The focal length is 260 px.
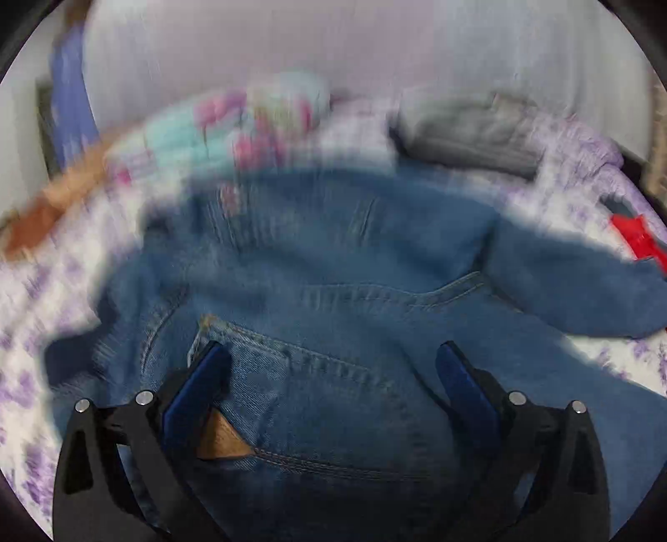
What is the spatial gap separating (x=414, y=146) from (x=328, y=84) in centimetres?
46.1

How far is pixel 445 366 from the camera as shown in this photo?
0.100 metres

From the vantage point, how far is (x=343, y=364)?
10.8 centimetres

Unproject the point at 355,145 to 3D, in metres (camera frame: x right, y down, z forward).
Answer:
(0.040, -0.214, 0.387)

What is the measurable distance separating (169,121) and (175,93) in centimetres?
45.0

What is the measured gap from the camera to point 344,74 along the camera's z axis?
1.818ft

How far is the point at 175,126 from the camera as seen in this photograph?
31.6 cm

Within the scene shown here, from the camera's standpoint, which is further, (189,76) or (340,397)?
(189,76)

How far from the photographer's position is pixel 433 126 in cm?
29.5

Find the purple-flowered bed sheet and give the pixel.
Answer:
(25, 300)

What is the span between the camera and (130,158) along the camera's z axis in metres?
0.345

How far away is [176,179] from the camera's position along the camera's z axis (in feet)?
1.011

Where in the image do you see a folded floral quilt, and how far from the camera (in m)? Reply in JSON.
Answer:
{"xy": [234, 124], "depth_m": 0.309}

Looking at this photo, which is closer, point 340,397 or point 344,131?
point 340,397

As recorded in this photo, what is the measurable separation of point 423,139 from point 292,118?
0.648 ft

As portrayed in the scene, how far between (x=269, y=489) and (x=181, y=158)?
1.458ft

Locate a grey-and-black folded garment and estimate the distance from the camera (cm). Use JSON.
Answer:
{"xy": [471, 133], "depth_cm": 29.3}

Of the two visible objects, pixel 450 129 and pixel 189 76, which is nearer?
pixel 450 129

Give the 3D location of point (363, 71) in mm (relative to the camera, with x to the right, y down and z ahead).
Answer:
(89, -558, 541)

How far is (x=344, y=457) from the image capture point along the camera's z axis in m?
0.078
